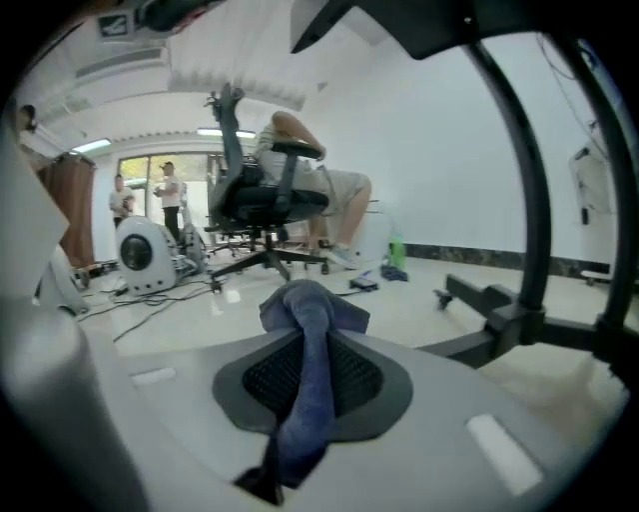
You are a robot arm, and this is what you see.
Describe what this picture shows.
A fisheye view of a bright room with white walls, where someone sits on a wheeled office chair, other people stand near the windows, and machines and cables are on the floor.
Estimate depth: the spot at [264, 369]. Measure in centimeters. A rough figure will do.
6 cm
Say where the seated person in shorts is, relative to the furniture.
The person is sitting on the black office chair.
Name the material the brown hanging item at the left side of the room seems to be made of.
Fabric, like a curtain
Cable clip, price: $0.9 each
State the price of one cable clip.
$0.9
